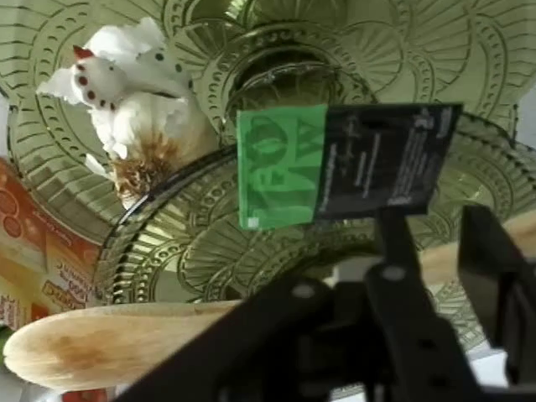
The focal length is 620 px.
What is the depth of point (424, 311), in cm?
11.0
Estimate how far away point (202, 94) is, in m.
0.338
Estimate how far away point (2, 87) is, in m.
0.306
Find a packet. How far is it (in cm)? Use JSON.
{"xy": [366, 159], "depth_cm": 22.2}
